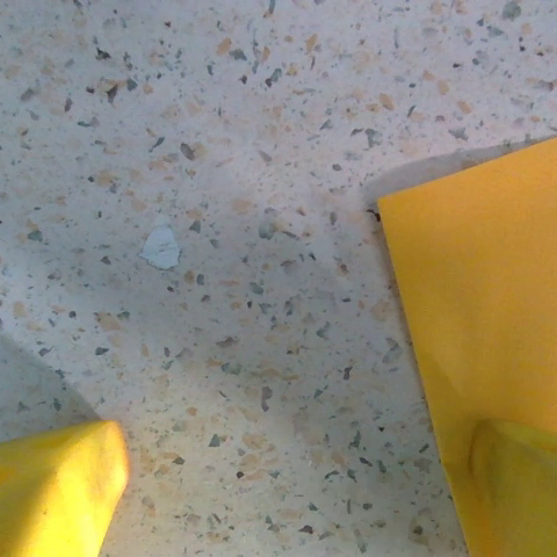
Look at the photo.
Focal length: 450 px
Query: With 3 centimeters more along my pointing direction, would I still be short of the paper @ (527, 252)?
(A) Yes (B) No
Result: B
Query: so is the paper @ (527, 252) left of the tool tip or what
(A) No (B) Yes
Result: A
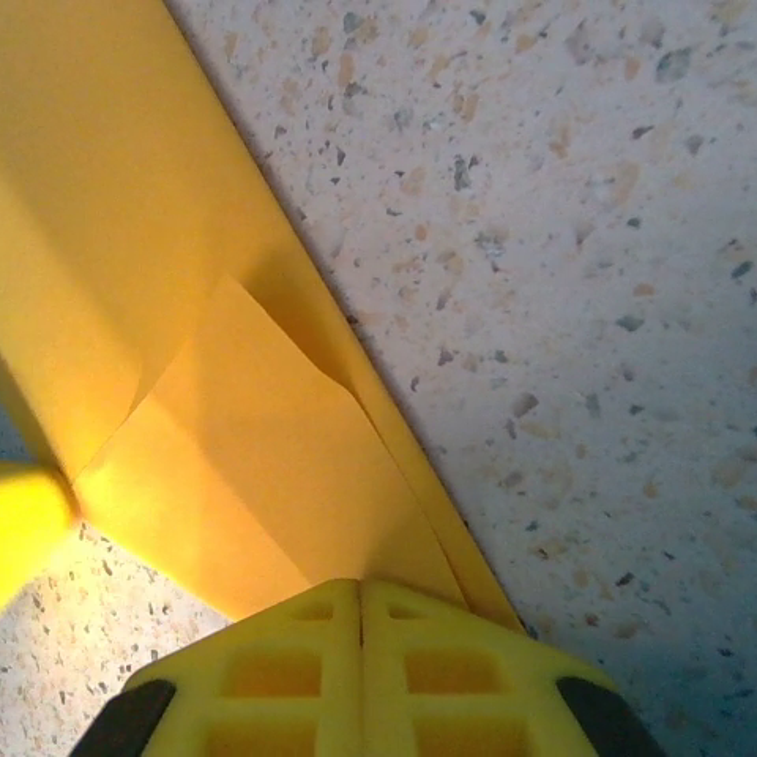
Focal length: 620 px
Query: With 7 centimeters more along my pointing direction, would I still be short of the paper @ (172, 354)?
(A) No (B) Yes
Result: A
Query: so is the paper @ (172, 354) left of the tool tip or what
(A) No (B) Yes
Result: B
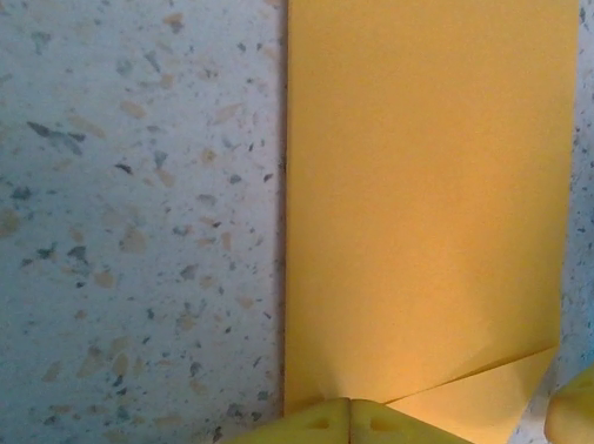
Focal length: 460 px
Query: With 2.3 centimeters more along my pointing direction, would I still be short of the slim orange-yellow paper plane?
(A) Yes (B) No
Result: A
Query: so is the slim orange-yellow paper plane left of the tool tip or what
(A) No (B) Yes
Result: A
